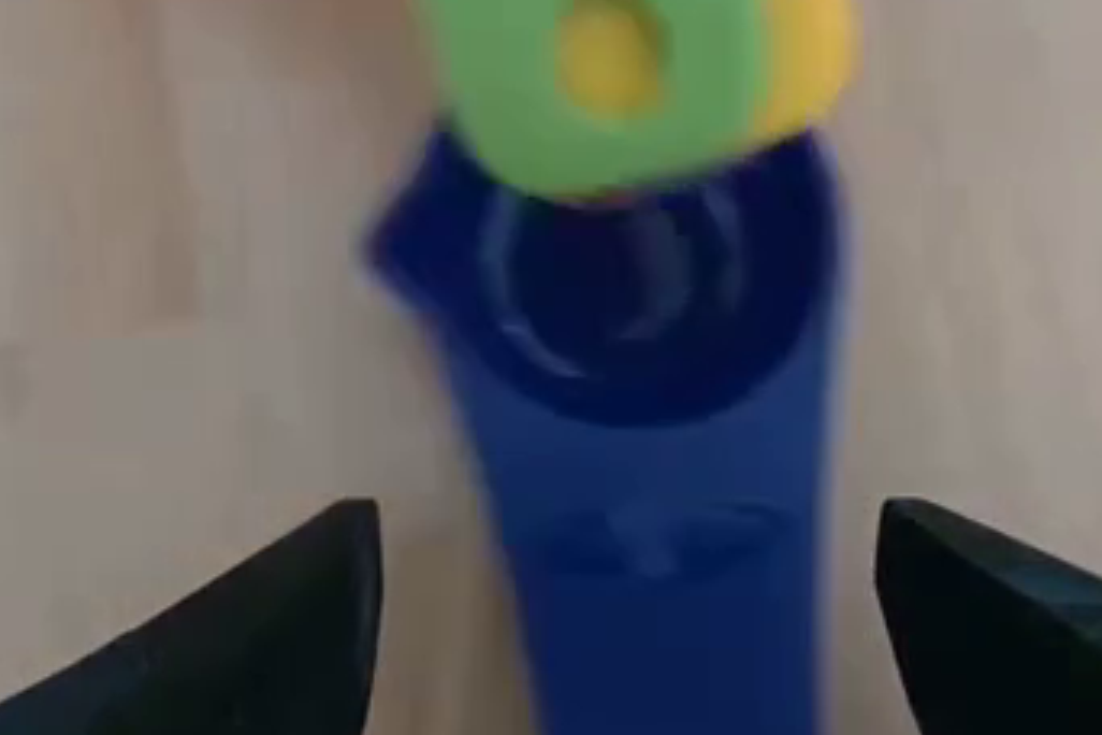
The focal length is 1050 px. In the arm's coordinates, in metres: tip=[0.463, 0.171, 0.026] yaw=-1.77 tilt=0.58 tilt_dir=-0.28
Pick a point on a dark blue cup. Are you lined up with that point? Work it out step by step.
Dark blue cup: at (633, 469)
Going straight down, the gripper lands at: (625, 545)
Error right in the picture ≈ 0.001 m
Error up in the picture ≈ 0.009 m
Picture right, in the arm's axes = (cos(yaw), sin(yaw)) = (cos(-1.77), sin(-1.77)) = (-0.198, -0.980)
Picture up, in the arm's axes = (-sin(yaw), cos(yaw)) = (0.980, -0.198)
Move = error right × picture right + error up × picture up = 0.001 × (-0.198, -0.980) + 0.009 × (0.980, -0.198) = (0.009, -0.003) m
Goal = tip + move = (0.463, 0.171) + (0.009, -0.003) = (0.472, 0.168) m
Distance to move = √(0.009² + (-0.003)²) = 0.009 m
Lined up (within 0.02 m)? 0.009 < 0.02, so yes
